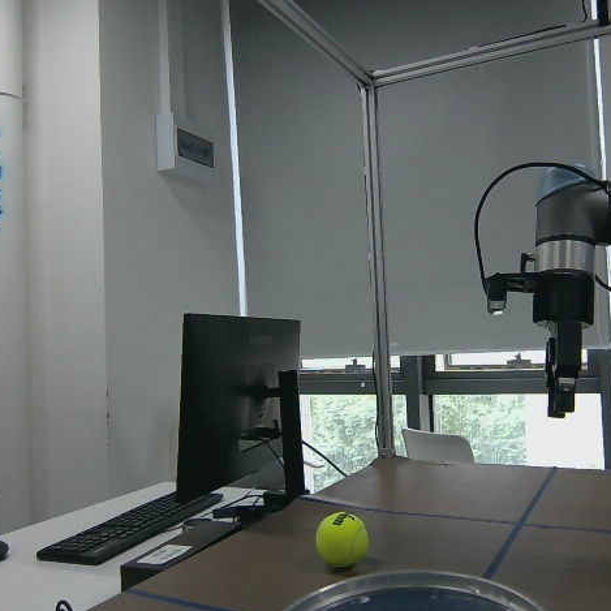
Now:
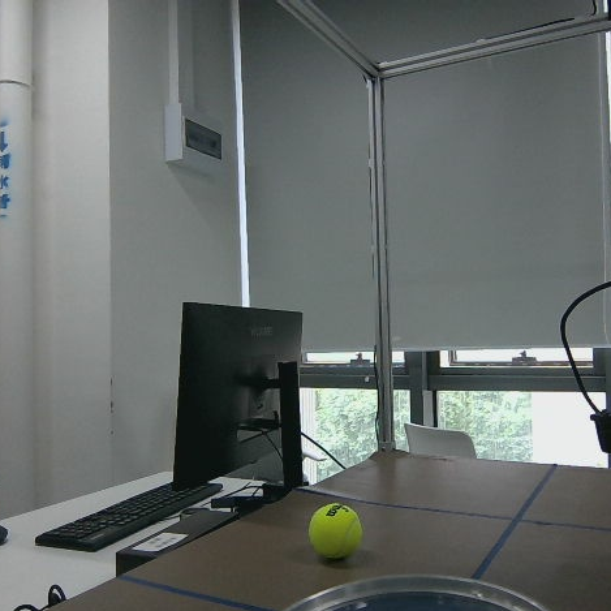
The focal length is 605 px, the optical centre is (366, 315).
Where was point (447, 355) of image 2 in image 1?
[442, 358]
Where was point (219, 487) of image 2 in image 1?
[219, 497]
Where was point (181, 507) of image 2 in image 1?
[183, 518]
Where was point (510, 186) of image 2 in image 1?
[502, 191]
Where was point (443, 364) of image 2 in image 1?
[439, 368]
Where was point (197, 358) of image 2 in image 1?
[198, 369]
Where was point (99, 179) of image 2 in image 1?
[92, 189]
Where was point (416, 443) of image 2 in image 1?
[415, 448]
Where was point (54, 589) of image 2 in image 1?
[61, 605]
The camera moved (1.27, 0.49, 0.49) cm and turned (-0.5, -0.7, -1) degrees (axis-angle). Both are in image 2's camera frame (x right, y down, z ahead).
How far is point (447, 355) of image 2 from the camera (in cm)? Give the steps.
Same point in image 1: (442, 358)
Lens distortion: small
With the camera's turn undone = (442, 358) rotated by (0.5, 0.7, 1) degrees = (449, 354)
Parallax in x = 449 − 447 = 2 px, too small to triangulate
Estimated depth ≈ 293.6 cm
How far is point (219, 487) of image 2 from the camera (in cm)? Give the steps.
Same point in image 1: (219, 497)
Lens distortion: small
With the camera's turn undone = (219, 497) rotated by (0.5, 0.7, 1) degrees = (224, 488)
Parallax in x = 224 − 219 = 5 px, too small to triangulate
Estimated depth ≈ 149.1 cm
